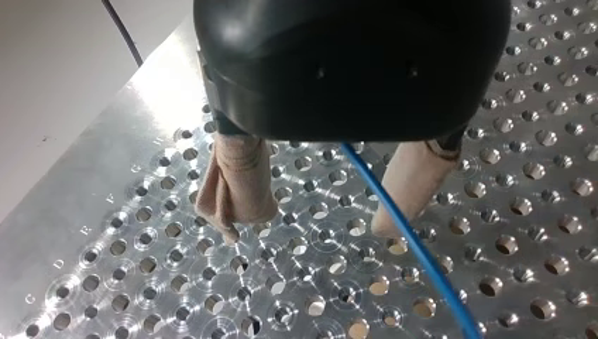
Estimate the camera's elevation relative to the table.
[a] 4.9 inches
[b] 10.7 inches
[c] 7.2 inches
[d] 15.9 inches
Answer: c
